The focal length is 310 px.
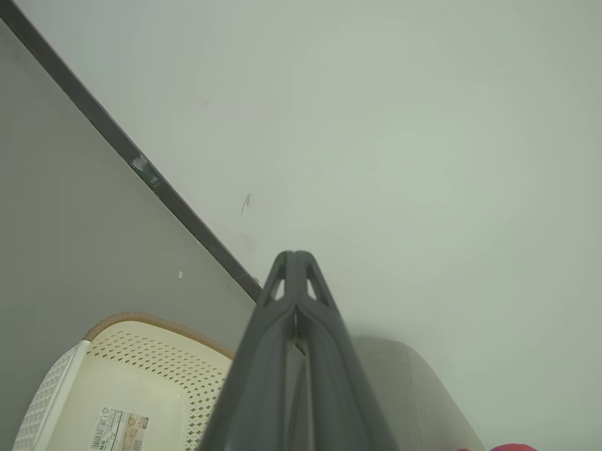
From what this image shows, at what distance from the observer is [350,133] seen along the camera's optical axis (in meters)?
0.519

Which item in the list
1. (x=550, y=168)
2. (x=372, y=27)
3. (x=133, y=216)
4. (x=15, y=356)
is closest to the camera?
(x=15, y=356)

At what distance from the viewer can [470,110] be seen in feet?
1.543

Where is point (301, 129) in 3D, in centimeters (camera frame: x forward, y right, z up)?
(53.0, 0.3, 16.7)

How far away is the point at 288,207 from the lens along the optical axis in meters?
0.623

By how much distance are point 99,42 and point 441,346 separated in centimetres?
96.8

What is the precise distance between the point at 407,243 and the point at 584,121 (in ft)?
1.126

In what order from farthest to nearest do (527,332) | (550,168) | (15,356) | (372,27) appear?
(527,332) > (550,168) > (372,27) > (15,356)

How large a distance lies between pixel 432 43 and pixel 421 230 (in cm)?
32.6

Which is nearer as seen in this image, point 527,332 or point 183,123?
point 183,123

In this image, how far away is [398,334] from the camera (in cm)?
76.7

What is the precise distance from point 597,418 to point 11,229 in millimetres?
1421

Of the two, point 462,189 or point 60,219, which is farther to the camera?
point 462,189

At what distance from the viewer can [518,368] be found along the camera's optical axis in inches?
30.09

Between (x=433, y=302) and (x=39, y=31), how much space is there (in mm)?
941

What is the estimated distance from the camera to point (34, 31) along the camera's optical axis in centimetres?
50.5

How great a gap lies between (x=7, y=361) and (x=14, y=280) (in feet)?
0.328

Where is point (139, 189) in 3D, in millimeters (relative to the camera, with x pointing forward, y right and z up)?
(623, -330, 74)

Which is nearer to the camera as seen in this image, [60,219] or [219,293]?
[60,219]

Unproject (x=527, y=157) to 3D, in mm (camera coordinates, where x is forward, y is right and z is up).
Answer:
(495, 375, 113)

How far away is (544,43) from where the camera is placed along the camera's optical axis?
0.405 m

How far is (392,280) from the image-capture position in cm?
68.0

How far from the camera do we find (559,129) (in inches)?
18.23
